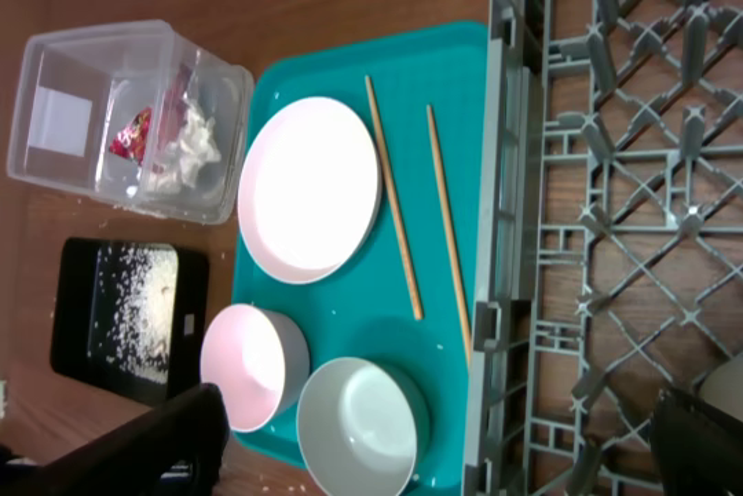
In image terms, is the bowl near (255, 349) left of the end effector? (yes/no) yes
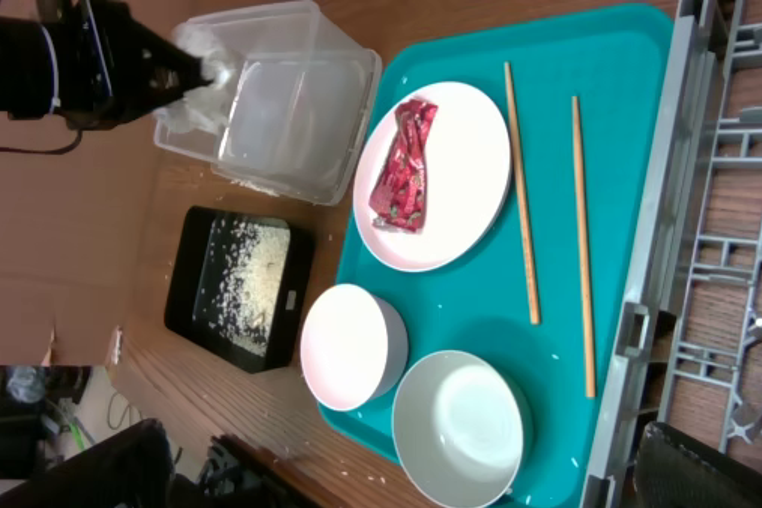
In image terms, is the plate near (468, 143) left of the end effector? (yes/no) no
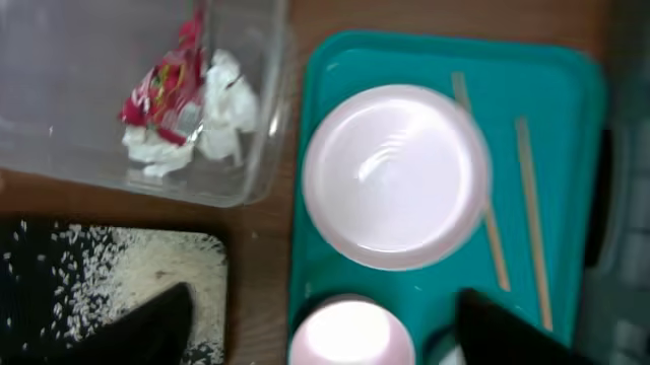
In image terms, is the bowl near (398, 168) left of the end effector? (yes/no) no
